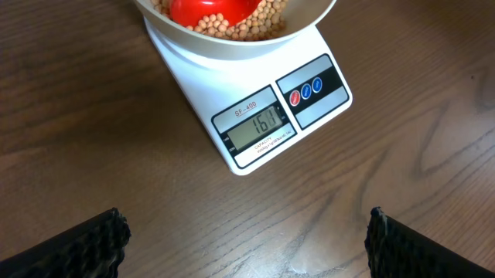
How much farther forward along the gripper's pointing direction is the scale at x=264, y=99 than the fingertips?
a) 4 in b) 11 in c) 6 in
c
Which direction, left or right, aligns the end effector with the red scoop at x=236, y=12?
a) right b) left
b
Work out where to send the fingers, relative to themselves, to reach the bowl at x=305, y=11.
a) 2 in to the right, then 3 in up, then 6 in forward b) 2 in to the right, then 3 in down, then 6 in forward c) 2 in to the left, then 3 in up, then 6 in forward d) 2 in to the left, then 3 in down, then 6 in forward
a
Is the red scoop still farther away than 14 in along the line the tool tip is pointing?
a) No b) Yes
a
